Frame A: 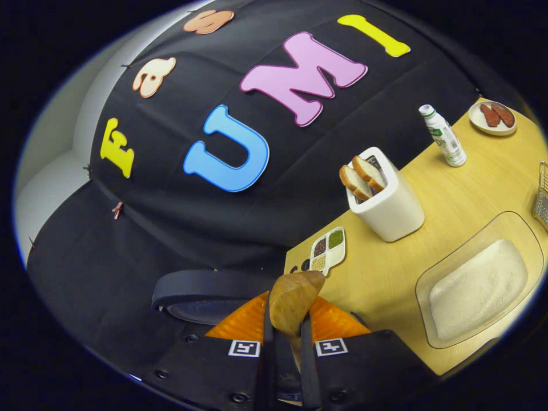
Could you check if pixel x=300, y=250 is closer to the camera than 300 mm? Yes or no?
no
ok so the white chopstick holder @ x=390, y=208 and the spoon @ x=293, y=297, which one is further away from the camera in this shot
It's the white chopstick holder.
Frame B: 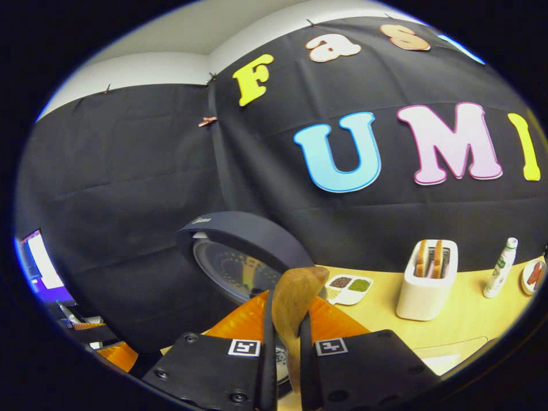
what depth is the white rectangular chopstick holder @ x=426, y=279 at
I'd estimate 250 mm.
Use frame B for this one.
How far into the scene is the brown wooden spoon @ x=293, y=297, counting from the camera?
Its depth is about 94 mm.
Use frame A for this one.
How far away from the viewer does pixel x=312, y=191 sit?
Roughly 670 mm.
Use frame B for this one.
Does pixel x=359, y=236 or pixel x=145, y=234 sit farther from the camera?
Pixel x=145, y=234, it's more distant.
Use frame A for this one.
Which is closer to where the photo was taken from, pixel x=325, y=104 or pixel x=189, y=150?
I'd say pixel x=325, y=104.
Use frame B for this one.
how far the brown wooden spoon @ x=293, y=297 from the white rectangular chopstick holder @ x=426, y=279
About 356 mm.
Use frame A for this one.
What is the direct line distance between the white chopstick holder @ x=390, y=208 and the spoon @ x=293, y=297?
Around 307 mm.
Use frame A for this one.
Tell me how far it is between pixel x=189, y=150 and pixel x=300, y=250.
The distance is about 638 mm.
